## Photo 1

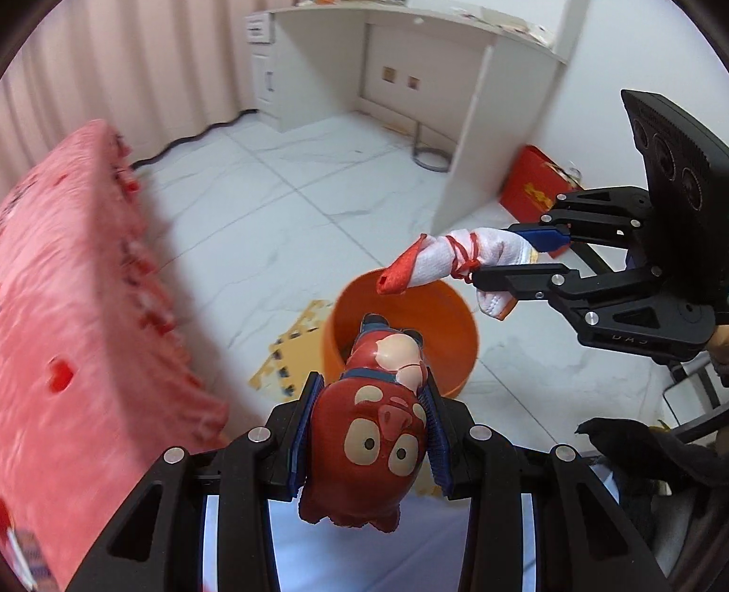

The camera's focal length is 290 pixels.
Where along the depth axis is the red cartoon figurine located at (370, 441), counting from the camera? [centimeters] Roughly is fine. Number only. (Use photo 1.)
7
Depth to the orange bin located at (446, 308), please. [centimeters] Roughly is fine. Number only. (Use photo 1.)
48
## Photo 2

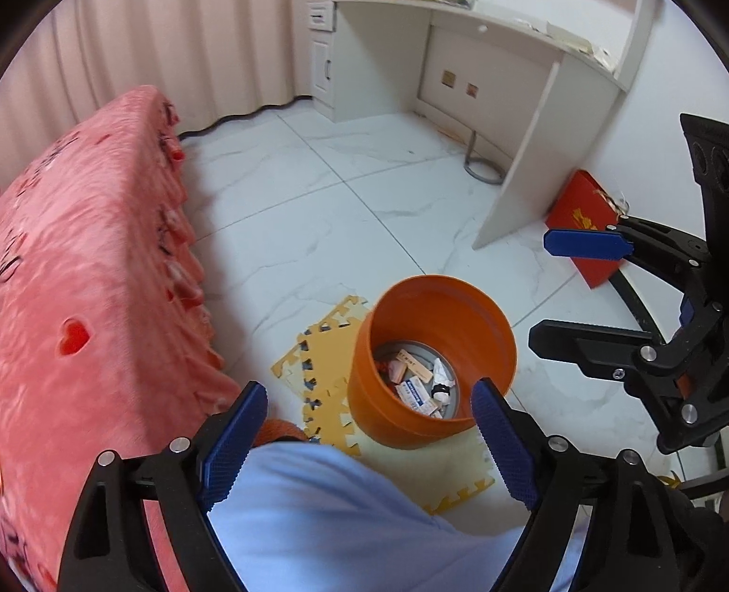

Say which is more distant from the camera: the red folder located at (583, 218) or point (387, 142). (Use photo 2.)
point (387, 142)
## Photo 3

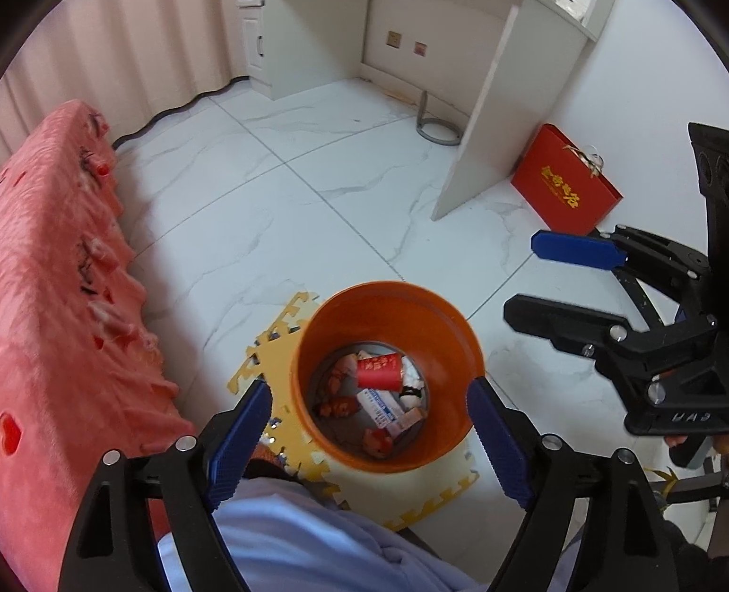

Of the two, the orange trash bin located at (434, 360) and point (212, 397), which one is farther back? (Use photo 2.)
orange trash bin located at (434, 360)
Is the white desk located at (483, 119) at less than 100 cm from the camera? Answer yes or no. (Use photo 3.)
Yes.
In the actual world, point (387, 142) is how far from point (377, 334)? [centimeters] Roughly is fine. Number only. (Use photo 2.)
108
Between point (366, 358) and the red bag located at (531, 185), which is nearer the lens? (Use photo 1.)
point (366, 358)
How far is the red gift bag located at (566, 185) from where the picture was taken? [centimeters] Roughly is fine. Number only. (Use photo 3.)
76
